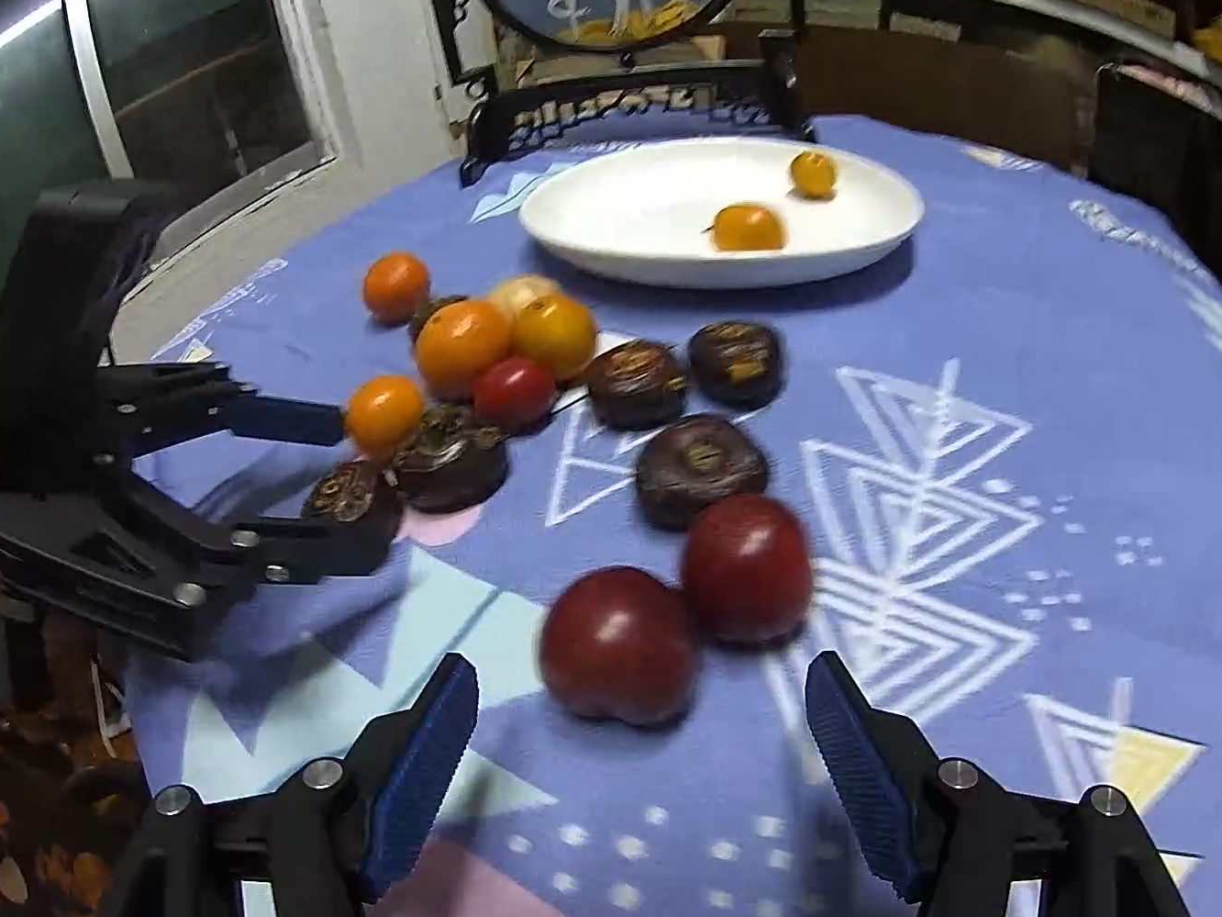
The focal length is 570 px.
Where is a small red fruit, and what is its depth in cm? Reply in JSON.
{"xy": [744, 558], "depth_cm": 13.4}
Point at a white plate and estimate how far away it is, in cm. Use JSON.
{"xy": [632, 215], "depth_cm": 35.8}
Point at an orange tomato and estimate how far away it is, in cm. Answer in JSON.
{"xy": [469, 335], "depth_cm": 21.8}
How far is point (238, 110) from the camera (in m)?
0.851
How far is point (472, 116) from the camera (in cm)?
49.8
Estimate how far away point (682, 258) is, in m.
0.237
